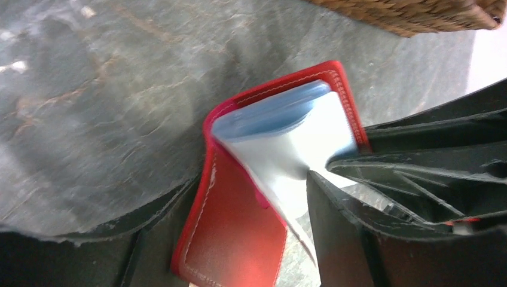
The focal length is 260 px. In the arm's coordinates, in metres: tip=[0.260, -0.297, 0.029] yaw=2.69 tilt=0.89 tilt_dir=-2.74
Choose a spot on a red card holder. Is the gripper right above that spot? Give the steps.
Red card holder: pixel (231, 243)
Going straight down, the gripper lands at: (254, 176)
Error right in the image ≈ -0.031 m
Error up in the image ≈ -0.018 m
Image right, in the arm's axes = (cos(yaw), sin(yaw)) = (cos(2.69), sin(2.69)) = (-0.900, 0.436)
Image up, in the arm's axes = (-sin(yaw), cos(yaw)) = (-0.436, -0.900)
Move = error right × image right + error up × image up = -0.031 × (-0.900, 0.436) + (-0.018) × (-0.436, -0.900) = (0.036, 0.003) m
Target = tip + move = (0.260, -0.297) + (0.036, 0.003) = (0.296, -0.294) m
Distance to move = √(0.036² + 0.003²) = 0.036 m
Lined up (within 0.02 m)? 0.036 ≥ 0.02, so no
